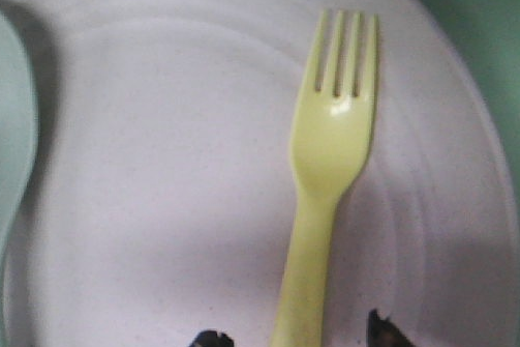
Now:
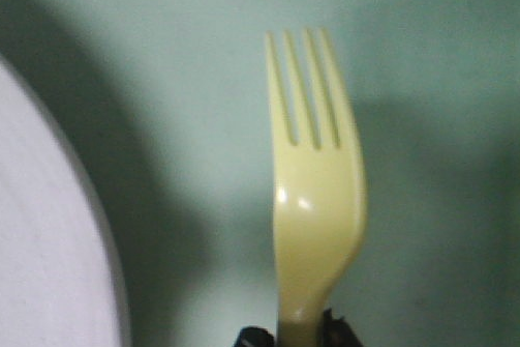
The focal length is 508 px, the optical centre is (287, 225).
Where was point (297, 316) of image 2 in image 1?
moved
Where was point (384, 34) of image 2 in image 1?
out of view
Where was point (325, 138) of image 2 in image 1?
moved
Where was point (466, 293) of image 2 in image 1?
out of view
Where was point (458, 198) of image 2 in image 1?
out of view
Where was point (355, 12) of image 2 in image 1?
out of view
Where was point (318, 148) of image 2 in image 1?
moved
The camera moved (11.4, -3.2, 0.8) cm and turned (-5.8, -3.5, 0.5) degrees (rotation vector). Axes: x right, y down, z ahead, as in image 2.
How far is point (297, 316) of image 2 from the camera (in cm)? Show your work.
In image 1: it moved, so can't triangulate
Depth by eye ≈ 11.0 cm
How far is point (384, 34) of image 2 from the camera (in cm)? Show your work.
In image 1: out of view, so can't triangulate
Depth by eye ≈ 13.6 cm
